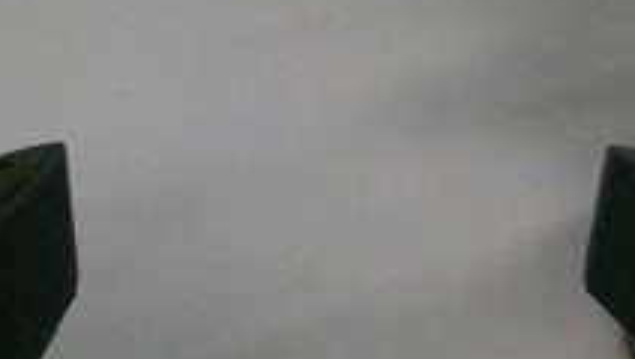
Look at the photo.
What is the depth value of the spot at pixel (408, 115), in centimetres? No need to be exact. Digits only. 23
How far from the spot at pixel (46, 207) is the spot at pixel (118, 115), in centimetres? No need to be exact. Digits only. 11
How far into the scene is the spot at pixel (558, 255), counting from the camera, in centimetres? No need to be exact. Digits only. 21
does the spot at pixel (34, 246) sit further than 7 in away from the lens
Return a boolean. false
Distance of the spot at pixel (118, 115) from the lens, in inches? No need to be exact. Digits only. 8
